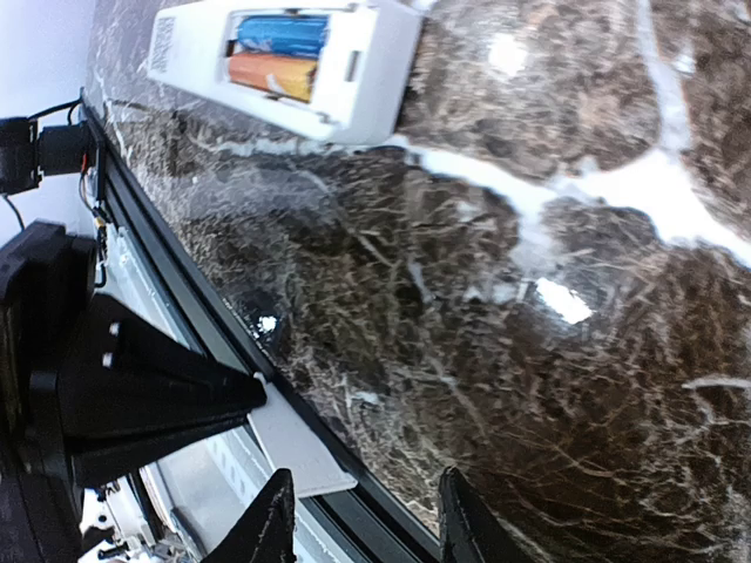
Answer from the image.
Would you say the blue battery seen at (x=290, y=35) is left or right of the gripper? Left.
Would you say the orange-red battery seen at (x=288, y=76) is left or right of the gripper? Left.
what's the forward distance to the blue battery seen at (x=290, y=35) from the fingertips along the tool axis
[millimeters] Approx. 40 mm.
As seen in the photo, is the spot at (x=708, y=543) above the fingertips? No.
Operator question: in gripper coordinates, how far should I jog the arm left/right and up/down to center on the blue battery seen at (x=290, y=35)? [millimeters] 19 mm to the left, then 105 mm up.
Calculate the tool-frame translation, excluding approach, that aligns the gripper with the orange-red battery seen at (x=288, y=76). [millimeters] 19 mm to the left, then 94 mm up.
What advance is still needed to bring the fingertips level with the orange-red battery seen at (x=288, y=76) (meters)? Approx. 0.037 m.
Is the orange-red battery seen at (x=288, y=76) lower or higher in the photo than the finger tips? Higher.
